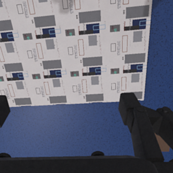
camera-to-book seen at (61, 48) distance (centimetres) ... 20.1
sensor-to-point (14, 42) distance (centimetres) ... 19.8
the book seen at (61, 48)–point (115, 32) distance (centimetres) ... 6.8
point (115, 32) depth (from camera) (centimetres) ... 19.2
lens-to-point (70, 47) distance (centimetres) ... 20.0
nearer to lens (point (14, 67) / point (8, 148)) ... point (14, 67)
